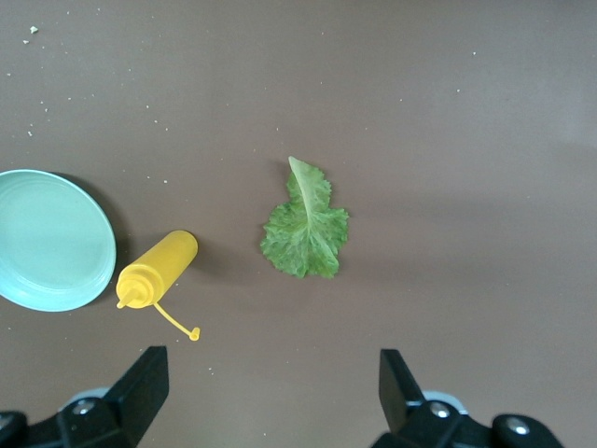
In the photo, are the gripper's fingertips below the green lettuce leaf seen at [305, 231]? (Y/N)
Y.
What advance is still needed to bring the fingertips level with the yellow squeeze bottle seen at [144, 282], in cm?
19.5 centimetres or so.
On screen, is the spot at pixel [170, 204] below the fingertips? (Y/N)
N.
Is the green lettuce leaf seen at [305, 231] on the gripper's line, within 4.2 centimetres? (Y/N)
Y.
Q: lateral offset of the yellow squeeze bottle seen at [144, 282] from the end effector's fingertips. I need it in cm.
Maybe 14.4 centimetres to the left.
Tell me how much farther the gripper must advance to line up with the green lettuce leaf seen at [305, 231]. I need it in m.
0.317 metres ahead.
